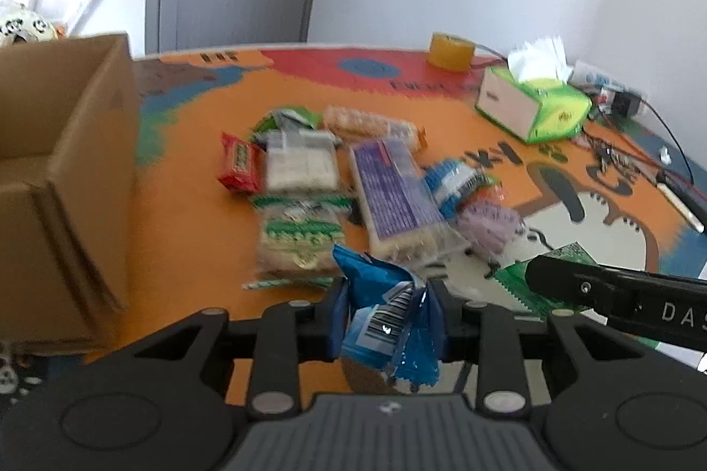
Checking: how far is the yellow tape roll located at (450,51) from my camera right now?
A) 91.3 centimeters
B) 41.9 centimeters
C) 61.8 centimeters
C) 61.8 centimeters
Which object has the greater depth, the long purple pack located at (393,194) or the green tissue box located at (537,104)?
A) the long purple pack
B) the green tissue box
B) the green tissue box
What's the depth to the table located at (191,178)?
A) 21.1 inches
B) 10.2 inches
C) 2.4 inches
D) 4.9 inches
B) 10.2 inches
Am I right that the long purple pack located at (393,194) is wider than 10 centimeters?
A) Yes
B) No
B) No
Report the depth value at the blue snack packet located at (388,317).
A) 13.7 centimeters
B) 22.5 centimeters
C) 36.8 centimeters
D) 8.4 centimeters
A) 13.7 centimeters
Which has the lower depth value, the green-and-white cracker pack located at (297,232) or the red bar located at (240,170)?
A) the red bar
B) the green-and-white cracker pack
B) the green-and-white cracker pack
